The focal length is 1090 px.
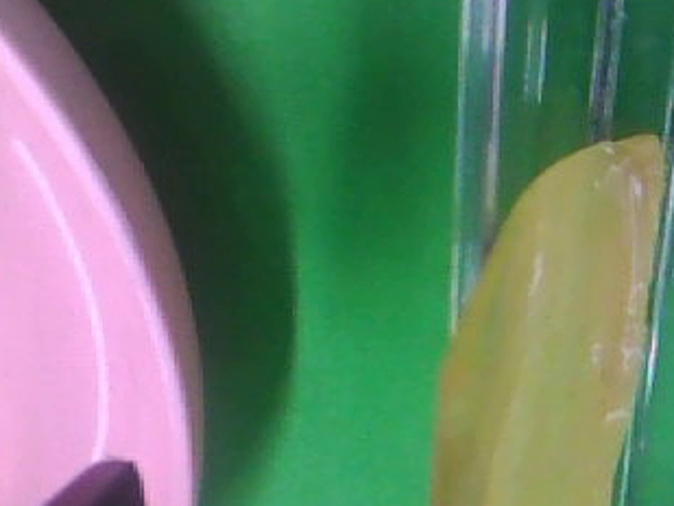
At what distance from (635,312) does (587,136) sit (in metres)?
0.03

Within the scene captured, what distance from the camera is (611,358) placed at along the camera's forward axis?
0.571ft

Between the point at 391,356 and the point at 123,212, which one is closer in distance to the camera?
the point at 123,212

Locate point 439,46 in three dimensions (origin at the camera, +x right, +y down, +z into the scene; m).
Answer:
(0.015, -0.031, 0.162)

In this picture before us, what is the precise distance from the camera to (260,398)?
19.5 centimetres

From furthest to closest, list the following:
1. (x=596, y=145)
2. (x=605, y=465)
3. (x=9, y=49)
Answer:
(x=605, y=465) > (x=596, y=145) > (x=9, y=49)

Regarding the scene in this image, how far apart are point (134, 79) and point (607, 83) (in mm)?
73

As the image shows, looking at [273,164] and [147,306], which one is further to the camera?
[273,164]

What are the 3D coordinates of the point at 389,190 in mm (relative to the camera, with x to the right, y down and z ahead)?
(8, -10, 173)

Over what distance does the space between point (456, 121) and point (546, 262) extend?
0.109 ft

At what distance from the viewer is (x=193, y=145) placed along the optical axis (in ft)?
0.58

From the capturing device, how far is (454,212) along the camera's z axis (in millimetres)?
173

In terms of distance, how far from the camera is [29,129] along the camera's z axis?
0.570ft

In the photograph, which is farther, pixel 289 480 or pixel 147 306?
pixel 289 480

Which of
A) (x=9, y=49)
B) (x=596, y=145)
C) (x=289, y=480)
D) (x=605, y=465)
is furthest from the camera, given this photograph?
(x=289, y=480)

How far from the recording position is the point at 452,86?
0.539 ft

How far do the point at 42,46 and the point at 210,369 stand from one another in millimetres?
71

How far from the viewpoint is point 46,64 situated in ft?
0.47

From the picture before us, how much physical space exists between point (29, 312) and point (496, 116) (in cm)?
8.6

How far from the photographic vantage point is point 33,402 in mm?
199

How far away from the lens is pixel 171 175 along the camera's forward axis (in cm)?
18.0

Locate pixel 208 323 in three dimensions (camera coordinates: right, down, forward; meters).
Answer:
(-0.022, 0.012, 0.191)

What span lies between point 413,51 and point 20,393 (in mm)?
94
